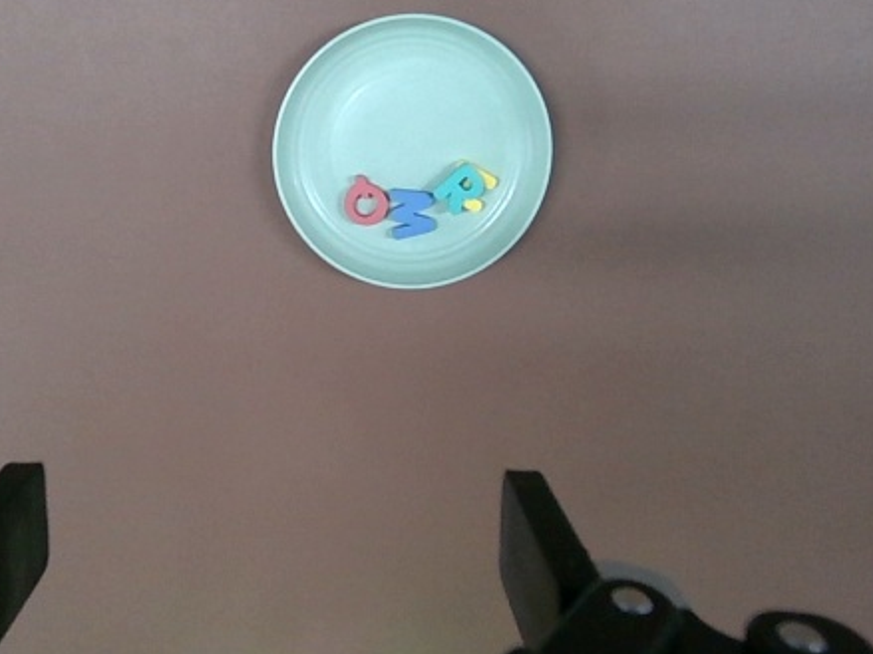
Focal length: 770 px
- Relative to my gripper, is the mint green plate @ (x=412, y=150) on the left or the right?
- Right
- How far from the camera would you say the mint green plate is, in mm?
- 576 mm
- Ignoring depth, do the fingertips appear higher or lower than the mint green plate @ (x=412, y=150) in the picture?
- Lower
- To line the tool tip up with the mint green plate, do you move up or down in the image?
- Up
